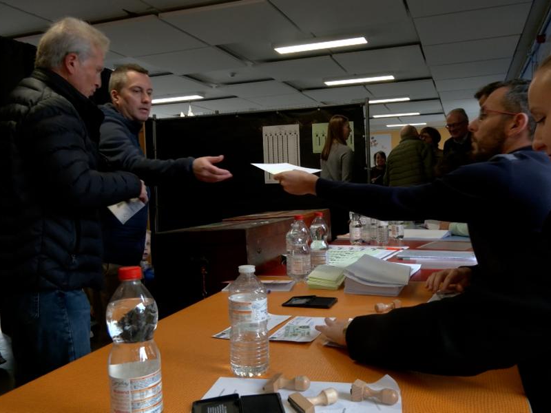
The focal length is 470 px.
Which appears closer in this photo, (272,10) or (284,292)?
(284,292)

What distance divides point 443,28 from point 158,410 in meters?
5.10

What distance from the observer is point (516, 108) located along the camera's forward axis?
1.46 meters

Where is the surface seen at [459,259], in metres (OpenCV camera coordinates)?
(0.79, 0.23, 2.03)

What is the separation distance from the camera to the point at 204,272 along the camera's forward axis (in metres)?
1.77

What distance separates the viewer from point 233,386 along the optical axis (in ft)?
2.81

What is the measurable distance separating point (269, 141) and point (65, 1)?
2.02 meters

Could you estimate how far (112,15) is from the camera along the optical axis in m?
4.30

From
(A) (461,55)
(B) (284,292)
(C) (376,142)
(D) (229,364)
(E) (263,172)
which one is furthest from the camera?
(C) (376,142)

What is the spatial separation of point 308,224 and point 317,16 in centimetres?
257

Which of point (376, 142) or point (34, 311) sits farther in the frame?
point (376, 142)

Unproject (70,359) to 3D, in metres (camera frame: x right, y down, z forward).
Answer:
(-0.62, 0.46, 1.43)

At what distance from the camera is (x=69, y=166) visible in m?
1.36

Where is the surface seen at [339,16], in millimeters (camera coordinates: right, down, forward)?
(614, -1815, 4497)

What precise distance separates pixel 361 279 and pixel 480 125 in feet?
2.10

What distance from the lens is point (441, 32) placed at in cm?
504

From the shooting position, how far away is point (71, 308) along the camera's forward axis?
1434mm

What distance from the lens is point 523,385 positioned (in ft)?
2.74

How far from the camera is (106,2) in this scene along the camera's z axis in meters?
4.00

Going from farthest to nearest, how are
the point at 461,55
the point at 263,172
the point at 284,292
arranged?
the point at 461,55, the point at 263,172, the point at 284,292

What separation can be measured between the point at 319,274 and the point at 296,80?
6.08m

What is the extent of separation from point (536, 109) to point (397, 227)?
6.55ft
